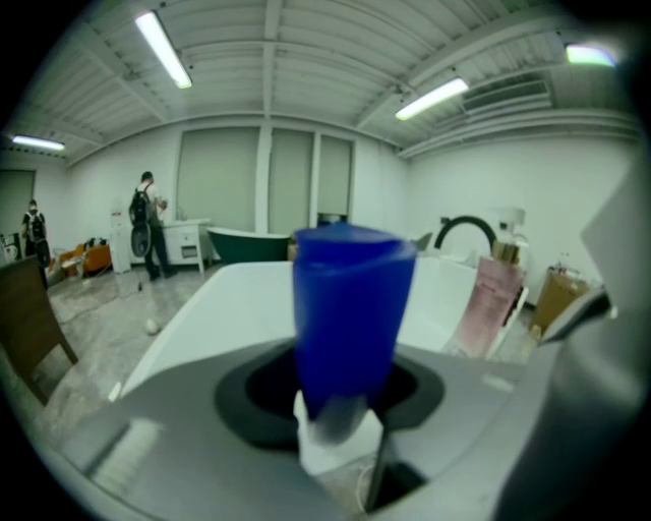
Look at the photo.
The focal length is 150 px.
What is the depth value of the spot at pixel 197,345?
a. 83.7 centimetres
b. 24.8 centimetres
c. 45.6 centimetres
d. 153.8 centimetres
b.
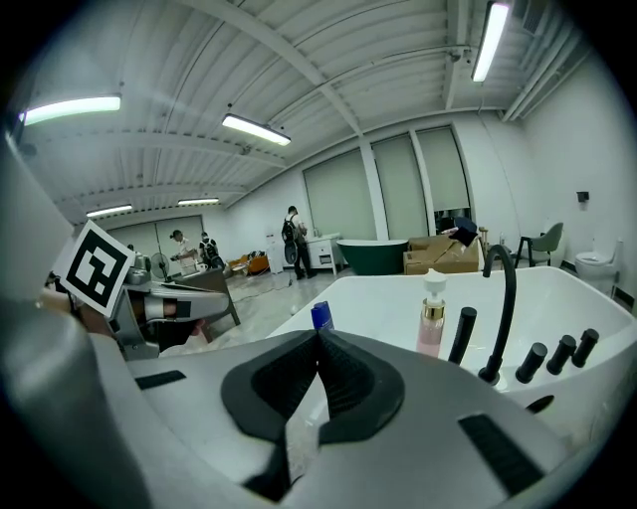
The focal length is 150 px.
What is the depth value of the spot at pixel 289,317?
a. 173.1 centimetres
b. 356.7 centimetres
a.
